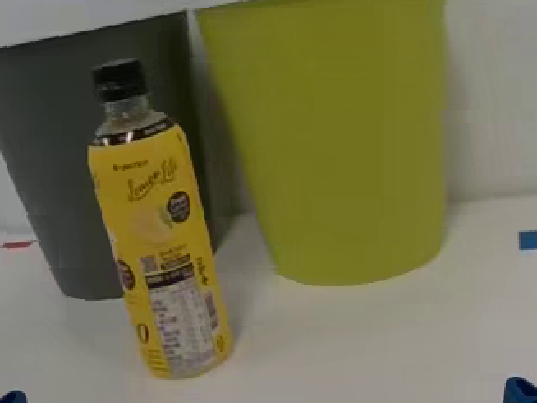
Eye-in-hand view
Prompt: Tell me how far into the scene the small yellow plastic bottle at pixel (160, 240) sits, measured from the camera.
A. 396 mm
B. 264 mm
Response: A

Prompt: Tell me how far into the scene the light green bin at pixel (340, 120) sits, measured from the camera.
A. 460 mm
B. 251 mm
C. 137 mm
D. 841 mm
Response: A

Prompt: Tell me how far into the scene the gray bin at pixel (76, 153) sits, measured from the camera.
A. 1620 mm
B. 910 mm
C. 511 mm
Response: C

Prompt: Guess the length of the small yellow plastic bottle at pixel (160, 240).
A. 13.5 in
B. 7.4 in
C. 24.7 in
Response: B

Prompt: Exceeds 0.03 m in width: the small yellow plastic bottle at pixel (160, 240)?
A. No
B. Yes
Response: B

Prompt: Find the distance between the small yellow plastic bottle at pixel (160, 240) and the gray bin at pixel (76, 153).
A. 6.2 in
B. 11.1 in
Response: A

